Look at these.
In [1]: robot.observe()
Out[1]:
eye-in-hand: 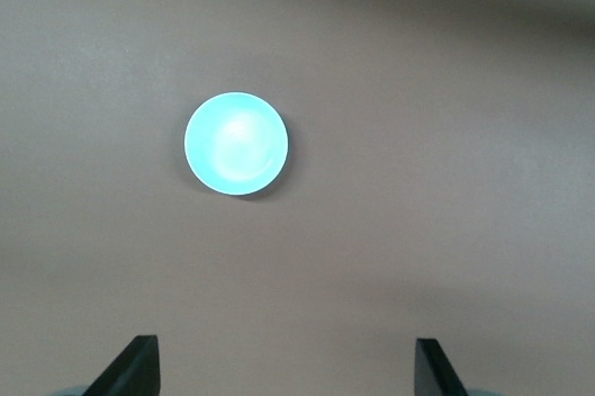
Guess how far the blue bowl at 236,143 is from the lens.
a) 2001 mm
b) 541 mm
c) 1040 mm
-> b
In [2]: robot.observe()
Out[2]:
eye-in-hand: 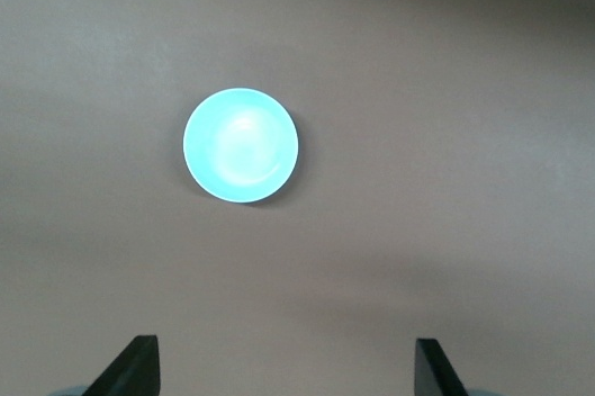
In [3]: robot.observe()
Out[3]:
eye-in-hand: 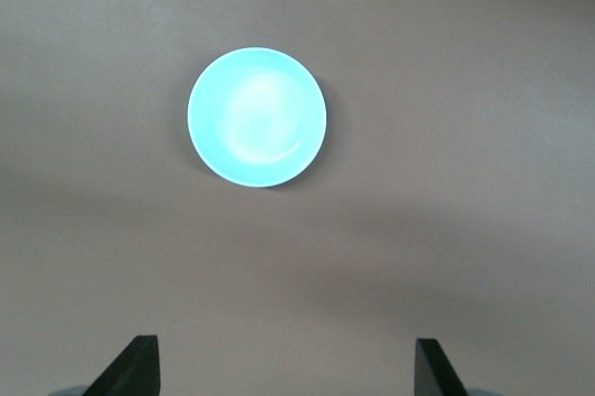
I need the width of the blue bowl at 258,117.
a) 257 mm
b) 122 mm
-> b
